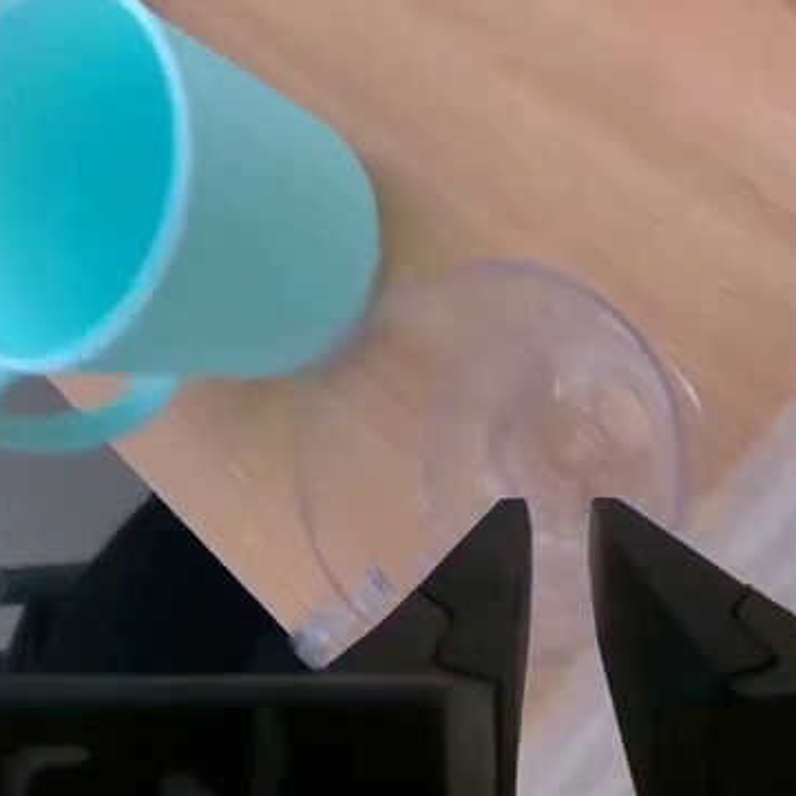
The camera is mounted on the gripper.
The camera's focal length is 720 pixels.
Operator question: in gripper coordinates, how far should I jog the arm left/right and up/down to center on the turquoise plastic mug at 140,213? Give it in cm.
left: 11.9; up: 3.4
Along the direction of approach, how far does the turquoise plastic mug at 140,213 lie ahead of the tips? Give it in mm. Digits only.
125
